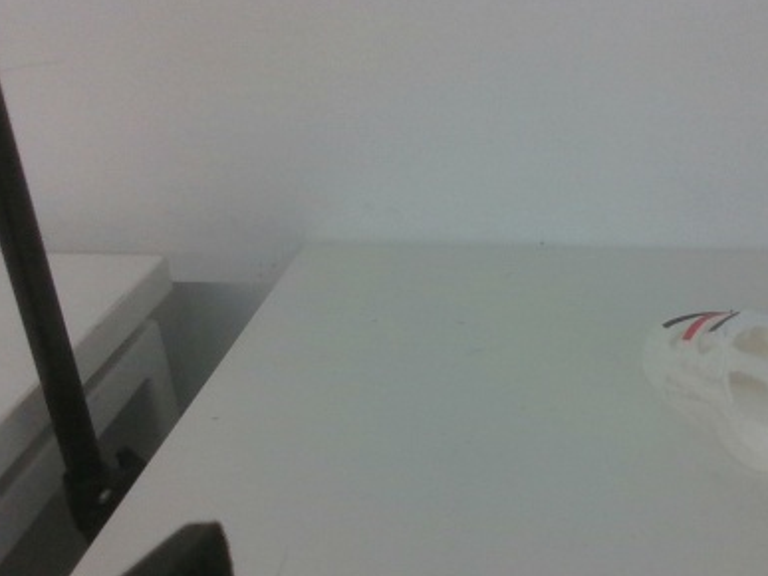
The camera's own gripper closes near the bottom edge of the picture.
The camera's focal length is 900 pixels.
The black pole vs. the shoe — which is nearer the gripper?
the shoe
